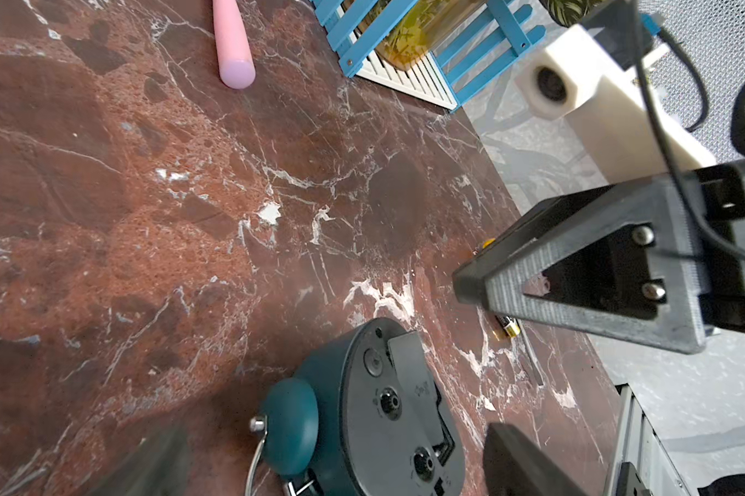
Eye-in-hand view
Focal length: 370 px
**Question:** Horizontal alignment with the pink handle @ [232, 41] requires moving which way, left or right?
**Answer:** Left, no doubt.

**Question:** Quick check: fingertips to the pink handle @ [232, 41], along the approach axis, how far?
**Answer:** 0.240 m forward.

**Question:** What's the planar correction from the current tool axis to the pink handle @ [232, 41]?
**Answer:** It's 0.075 m left and 0.084 m up in the gripper's frame.

